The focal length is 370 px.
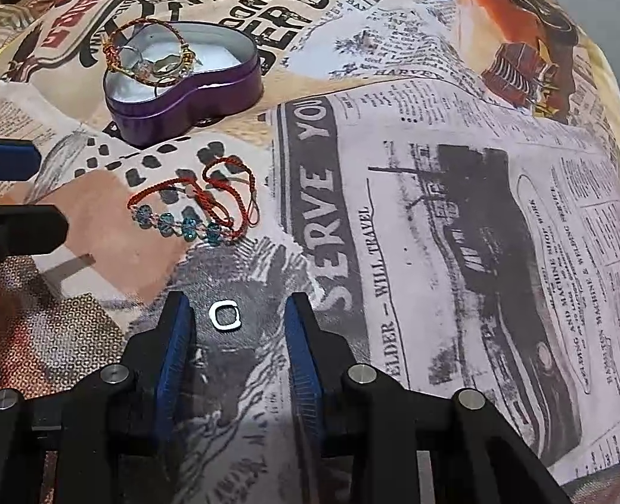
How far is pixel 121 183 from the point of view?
0.142 metres

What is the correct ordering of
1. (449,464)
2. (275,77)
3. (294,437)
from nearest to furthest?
(449,464) < (294,437) < (275,77)

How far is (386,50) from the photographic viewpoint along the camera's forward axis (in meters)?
0.255

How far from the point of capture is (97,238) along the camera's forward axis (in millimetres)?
126

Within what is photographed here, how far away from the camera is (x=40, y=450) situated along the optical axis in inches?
2.23

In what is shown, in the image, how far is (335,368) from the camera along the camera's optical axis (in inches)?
3.41

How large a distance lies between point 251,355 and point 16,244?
0.278 feet

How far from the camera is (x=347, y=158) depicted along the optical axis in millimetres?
169

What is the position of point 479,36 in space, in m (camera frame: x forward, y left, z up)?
(0.332, -0.205, 0.228)

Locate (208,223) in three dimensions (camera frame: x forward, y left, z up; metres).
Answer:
(0.141, 0.040, 0.011)

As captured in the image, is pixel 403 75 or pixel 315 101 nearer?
pixel 315 101

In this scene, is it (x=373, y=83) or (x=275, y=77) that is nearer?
(x=373, y=83)

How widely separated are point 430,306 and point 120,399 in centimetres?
11.2

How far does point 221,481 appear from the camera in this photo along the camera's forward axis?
8.5 cm

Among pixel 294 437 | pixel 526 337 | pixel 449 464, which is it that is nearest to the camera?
pixel 449 464

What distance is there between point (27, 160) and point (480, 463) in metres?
0.179

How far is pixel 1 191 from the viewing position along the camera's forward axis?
0.161m

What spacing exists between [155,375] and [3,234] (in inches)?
2.51

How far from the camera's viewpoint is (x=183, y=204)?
0.143 meters

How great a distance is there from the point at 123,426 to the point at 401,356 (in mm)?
92

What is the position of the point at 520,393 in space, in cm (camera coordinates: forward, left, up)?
(12.4, -8.8, -5.8)

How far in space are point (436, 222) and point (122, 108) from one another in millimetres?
175
